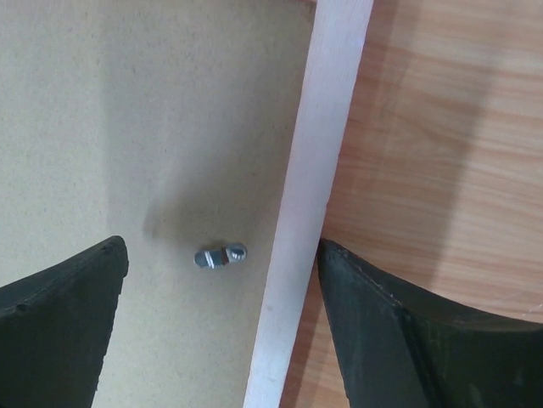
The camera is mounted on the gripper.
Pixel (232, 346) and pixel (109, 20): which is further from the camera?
Pixel (232, 346), I'd say.
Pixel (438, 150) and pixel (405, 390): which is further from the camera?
Pixel (438, 150), I'd say.
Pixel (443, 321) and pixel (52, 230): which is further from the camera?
Pixel (52, 230), I'd say.
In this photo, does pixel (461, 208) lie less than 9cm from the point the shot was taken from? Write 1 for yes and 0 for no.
0
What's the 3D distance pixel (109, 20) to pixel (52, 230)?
Best guess: 10.1cm.
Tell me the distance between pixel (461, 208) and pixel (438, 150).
My estimate is 2.3cm.
